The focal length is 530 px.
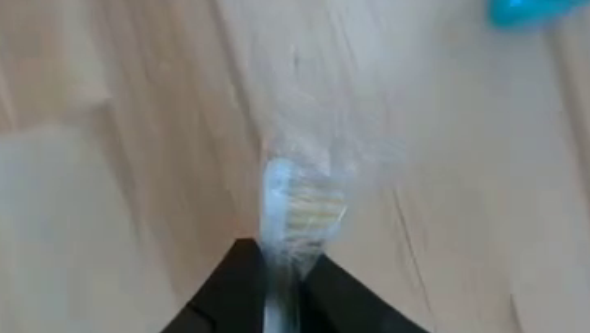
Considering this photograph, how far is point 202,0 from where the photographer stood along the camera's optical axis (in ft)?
0.447

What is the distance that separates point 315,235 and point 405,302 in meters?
0.030

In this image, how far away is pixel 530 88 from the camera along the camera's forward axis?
0.143 metres

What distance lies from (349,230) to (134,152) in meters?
0.061

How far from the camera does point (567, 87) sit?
5.67 inches

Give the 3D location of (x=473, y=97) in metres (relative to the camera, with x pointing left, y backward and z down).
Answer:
(-0.045, -0.143, -0.018)

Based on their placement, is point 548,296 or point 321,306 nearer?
point 321,306

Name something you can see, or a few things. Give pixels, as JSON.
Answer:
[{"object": "clear-wrapped toothbrush", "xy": [297, 203]}]

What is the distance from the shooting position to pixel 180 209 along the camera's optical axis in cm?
13.9

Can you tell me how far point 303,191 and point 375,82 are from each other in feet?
0.110

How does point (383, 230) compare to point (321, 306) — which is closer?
point (321, 306)

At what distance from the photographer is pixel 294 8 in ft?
0.454

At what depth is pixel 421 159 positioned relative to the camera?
0.143 meters

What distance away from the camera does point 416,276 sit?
0.474 ft

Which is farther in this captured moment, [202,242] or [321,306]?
[202,242]

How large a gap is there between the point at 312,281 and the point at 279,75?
0.069 m

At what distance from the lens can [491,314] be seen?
146 millimetres

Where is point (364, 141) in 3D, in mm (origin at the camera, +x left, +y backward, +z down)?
(-17, -141, -7)
